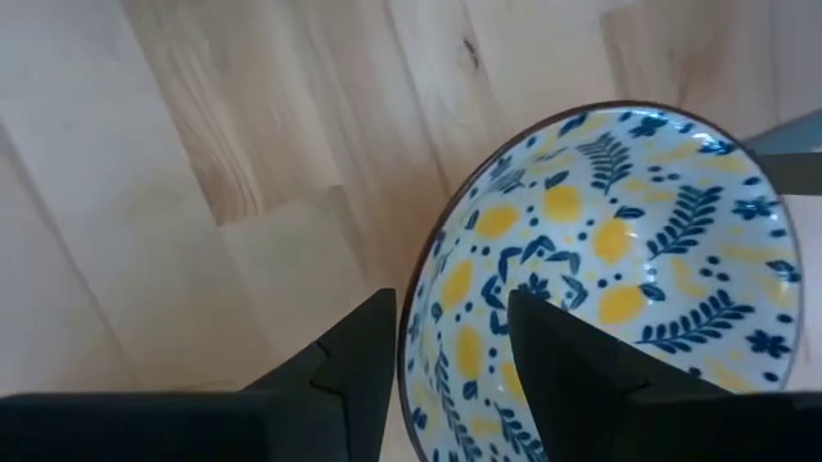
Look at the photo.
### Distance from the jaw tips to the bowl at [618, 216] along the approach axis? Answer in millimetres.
34 millimetres

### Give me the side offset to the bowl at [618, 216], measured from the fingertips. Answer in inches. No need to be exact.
right: 2 inches

